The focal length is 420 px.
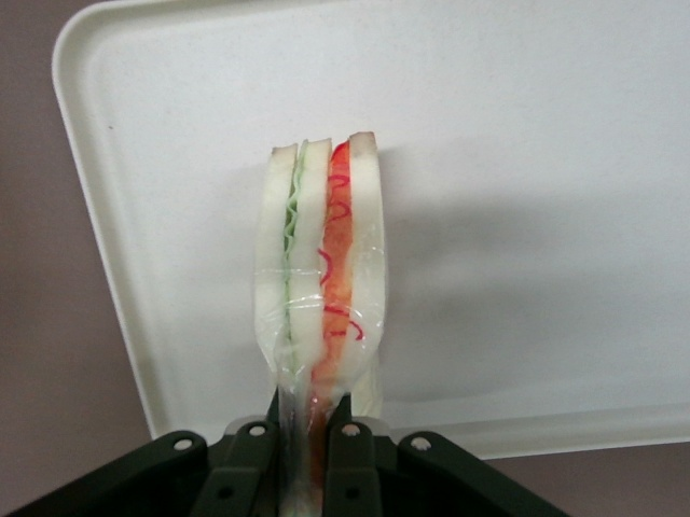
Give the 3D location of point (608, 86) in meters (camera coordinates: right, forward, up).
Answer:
(0.129, 0.205, 0.088)

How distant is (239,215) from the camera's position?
8.89 inches

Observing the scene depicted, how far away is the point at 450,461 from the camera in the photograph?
10.2cm

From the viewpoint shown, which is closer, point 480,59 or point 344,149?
point 344,149

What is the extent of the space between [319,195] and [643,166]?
0.173m

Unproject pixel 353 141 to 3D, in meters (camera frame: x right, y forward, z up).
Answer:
(0.002, 0.174, 0.051)

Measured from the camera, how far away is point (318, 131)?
0.214 metres

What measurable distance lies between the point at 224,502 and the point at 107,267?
0.182 metres

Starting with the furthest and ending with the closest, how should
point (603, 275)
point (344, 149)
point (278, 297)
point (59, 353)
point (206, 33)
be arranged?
point (59, 353)
point (603, 275)
point (206, 33)
point (344, 149)
point (278, 297)

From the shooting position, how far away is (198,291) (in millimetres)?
237

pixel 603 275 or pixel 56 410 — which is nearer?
pixel 603 275

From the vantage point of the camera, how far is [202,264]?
233mm

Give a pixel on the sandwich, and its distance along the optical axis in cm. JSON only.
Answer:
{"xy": [320, 269], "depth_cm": 14.6}

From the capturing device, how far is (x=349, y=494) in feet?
0.279

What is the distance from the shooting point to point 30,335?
9.83 inches

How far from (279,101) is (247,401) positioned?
0.570ft

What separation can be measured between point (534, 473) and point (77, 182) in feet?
1.061

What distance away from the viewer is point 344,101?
210mm
